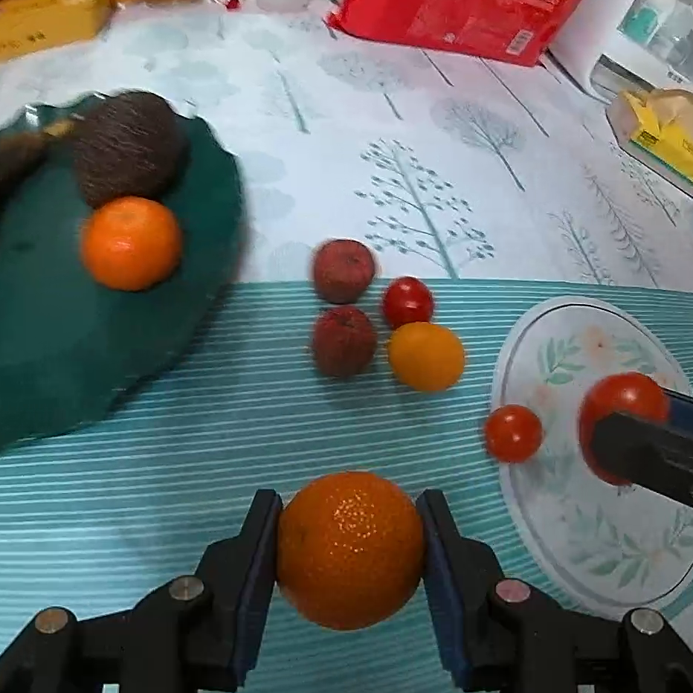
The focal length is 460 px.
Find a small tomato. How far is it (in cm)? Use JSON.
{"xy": [408, 302], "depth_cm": 21.1}
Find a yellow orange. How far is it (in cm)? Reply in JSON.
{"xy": [424, 357], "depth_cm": 19.5}
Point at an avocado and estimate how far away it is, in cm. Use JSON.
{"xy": [129, 145], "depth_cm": 17.9}
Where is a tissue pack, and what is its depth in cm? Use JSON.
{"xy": [668, 133], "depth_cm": 36.6}
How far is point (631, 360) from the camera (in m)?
0.263
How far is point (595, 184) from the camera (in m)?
0.349
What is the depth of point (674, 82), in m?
0.385
